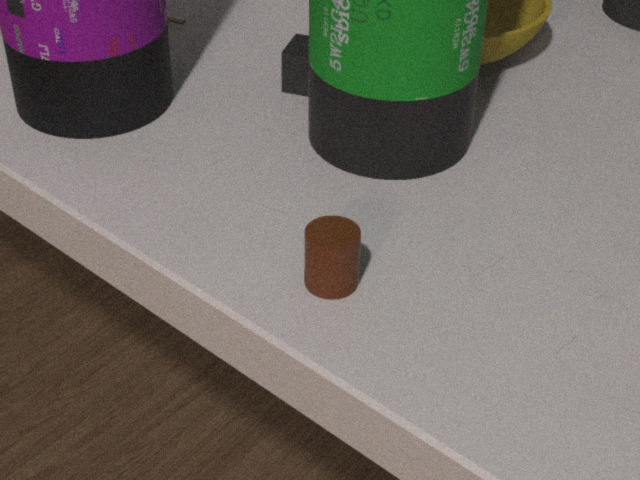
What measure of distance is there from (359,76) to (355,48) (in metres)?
0.01

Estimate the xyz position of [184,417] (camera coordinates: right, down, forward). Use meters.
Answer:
(-0.180, 0.235, 1.333)

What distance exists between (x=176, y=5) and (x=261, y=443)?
82.5 centimetres

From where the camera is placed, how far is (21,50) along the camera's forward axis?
1.460 ft

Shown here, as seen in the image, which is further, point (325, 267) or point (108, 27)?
point (108, 27)

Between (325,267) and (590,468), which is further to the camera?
(325,267)

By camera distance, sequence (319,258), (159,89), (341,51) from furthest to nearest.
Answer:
(159,89), (341,51), (319,258)

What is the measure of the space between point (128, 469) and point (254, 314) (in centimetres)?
95.4

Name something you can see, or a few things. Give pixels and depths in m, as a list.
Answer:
- cylinder (332, 257): 0.367 m

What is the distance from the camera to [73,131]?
463mm

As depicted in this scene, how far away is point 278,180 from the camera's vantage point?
0.44 metres

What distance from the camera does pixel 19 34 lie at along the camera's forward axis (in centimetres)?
44.0

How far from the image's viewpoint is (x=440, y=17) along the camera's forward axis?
39.7 centimetres

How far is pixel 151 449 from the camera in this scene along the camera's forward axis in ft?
4.23

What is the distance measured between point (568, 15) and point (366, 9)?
221 mm

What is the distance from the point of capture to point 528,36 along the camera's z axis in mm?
502

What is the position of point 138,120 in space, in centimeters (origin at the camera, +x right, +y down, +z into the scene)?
(-8.5, -5.6, 47.0)

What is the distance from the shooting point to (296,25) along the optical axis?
0.56 m
